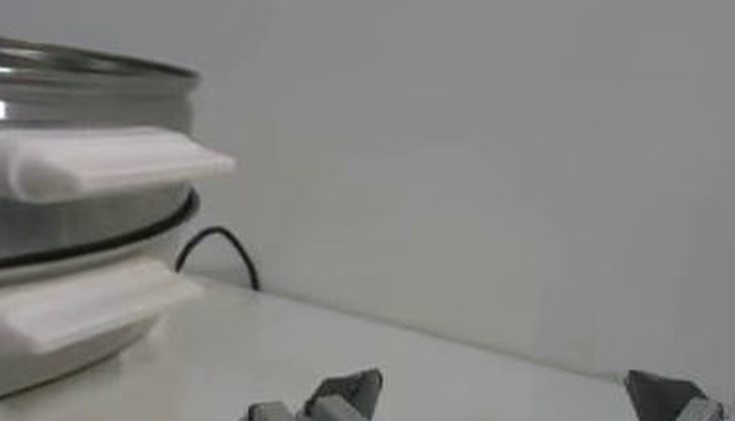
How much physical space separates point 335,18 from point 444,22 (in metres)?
0.11

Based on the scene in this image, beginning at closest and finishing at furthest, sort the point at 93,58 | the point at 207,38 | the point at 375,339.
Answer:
the point at 93,58 → the point at 375,339 → the point at 207,38

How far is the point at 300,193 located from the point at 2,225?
39.8 cm

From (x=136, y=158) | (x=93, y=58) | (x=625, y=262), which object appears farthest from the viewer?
(x=625, y=262)

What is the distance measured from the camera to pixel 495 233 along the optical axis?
1.877 feet

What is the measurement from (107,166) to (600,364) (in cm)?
45.0

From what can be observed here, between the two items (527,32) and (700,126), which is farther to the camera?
(527,32)

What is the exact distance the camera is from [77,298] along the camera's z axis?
0.27m

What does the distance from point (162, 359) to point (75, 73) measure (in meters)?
0.17

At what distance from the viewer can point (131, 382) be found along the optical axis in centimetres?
34.2

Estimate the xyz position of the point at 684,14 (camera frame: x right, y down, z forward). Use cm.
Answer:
(24.9, -15.5, 47.8)

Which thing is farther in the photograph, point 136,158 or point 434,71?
point 434,71

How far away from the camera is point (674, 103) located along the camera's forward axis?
1.612 ft

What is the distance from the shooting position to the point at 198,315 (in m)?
0.61

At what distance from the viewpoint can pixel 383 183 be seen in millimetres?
612

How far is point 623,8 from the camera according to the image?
498 millimetres

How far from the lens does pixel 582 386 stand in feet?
1.73

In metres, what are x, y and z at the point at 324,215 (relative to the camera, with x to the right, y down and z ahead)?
(-0.039, 0.005, 0.644)

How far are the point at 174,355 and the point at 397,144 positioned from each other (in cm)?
29.0

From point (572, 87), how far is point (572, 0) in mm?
70

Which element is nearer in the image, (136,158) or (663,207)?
(136,158)

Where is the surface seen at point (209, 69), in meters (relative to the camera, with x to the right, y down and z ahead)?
(-0.151, -0.139, 0.677)

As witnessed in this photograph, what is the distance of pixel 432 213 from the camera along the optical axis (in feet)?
1.96
